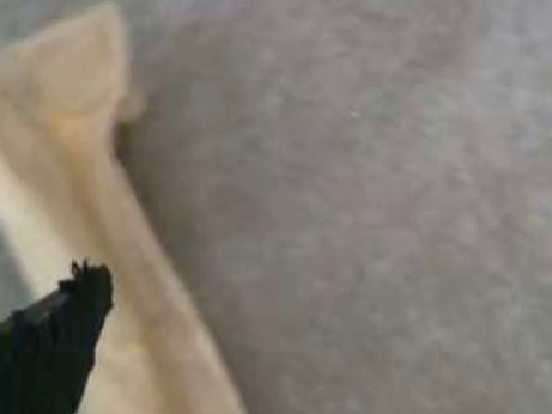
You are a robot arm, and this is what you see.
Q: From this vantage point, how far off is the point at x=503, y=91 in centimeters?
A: 31.2 centimetres
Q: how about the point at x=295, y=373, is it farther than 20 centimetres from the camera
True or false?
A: true
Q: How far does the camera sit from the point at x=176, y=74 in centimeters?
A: 30.4 centimetres
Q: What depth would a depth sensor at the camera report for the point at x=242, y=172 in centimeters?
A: 28.9 centimetres
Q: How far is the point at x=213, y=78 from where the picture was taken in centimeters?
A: 30.4 centimetres
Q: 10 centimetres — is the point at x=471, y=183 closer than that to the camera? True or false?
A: false
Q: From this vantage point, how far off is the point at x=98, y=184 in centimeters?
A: 22.3 centimetres
